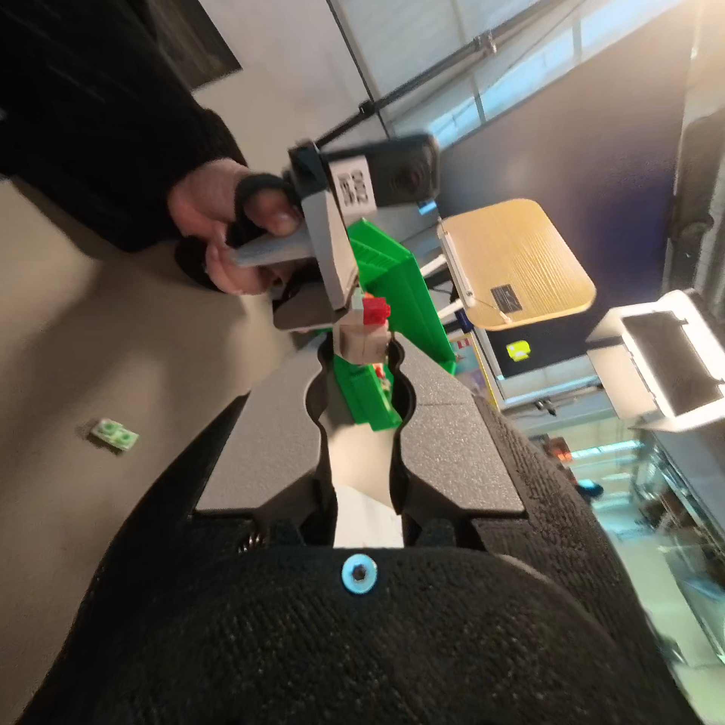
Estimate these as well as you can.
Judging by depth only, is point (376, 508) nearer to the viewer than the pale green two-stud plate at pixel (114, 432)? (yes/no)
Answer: no
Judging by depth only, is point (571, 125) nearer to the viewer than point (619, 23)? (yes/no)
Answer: yes
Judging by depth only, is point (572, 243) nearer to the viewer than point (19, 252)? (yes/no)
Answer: no
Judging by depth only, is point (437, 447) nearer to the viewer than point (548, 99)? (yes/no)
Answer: yes
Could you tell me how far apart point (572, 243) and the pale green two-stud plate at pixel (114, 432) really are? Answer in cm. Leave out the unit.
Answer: 199.3
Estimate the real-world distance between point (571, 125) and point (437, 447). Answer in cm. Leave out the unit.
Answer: 173.5
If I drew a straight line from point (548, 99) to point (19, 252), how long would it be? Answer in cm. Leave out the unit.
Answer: 168.0
